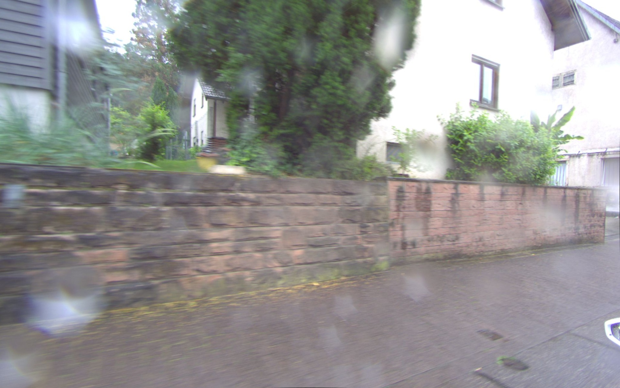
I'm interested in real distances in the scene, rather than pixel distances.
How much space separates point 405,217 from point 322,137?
2.20 meters

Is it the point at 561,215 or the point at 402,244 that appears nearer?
the point at 402,244

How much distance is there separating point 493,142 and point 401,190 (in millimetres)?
3262

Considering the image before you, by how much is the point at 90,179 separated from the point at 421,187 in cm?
503

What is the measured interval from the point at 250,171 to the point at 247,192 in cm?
34

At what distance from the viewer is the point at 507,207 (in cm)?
728

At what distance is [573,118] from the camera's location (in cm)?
1881

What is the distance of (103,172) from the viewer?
3.38 metres

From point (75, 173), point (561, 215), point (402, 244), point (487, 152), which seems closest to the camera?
point (75, 173)

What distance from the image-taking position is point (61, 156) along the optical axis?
146 inches

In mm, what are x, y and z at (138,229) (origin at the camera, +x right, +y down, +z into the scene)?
(-1939, 353, 3542)

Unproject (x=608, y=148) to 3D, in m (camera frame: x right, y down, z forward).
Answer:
(16.01, -2.45, 17.16)

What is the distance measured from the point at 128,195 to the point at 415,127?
6209 mm

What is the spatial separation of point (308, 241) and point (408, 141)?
3925 mm

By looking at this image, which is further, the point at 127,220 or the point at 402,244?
the point at 402,244

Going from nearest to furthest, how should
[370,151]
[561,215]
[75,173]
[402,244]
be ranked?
[75,173] < [402,244] < [370,151] < [561,215]

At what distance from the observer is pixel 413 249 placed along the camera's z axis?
19.0 feet

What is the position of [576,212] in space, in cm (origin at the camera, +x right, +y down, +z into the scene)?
(754, 45, 908)

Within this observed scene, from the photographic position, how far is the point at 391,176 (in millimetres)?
6011

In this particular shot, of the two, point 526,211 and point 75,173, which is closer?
point 75,173

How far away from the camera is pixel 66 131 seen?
3734mm

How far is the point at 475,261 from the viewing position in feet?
20.5

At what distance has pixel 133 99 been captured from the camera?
4.37m
